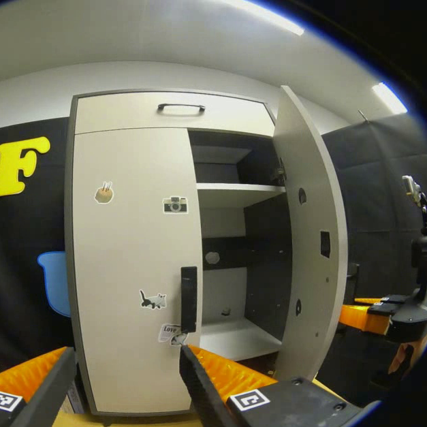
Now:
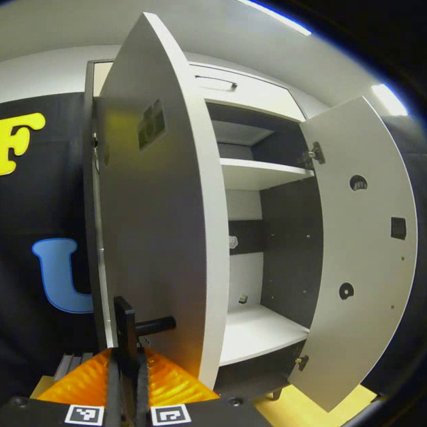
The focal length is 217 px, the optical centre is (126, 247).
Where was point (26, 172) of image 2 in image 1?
[34, 192]
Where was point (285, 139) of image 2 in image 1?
[261, 156]
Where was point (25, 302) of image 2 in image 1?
[29, 306]
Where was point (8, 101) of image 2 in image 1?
[17, 123]
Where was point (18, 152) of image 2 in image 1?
[26, 173]
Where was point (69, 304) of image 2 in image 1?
[66, 309]
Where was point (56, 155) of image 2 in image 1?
[58, 177]
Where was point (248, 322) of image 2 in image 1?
[225, 332]
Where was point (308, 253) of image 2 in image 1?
[281, 268]
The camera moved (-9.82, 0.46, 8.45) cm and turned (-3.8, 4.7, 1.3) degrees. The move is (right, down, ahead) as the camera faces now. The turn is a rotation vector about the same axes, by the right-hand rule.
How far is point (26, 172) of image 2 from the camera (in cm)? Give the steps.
In image 1: (34, 192)
Lens distortion: too large to triangulate
Estimated depth ≈ 70.1 cm
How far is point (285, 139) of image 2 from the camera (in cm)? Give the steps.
In image 1: (261, 156)
Lens distortion: too large to triangulate
Estimated depth ≈ 40.6 cm
